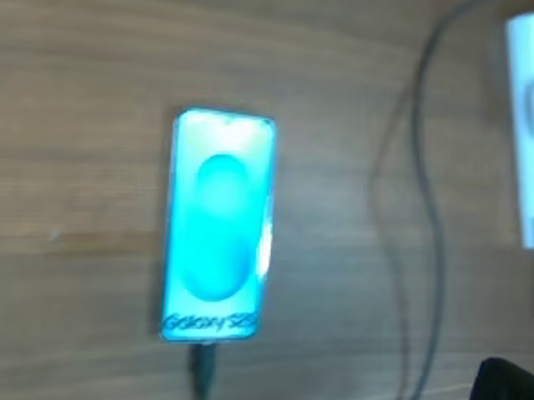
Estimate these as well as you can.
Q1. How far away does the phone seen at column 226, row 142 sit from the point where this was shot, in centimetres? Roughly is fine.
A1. Somewhere near 38 centimetres.

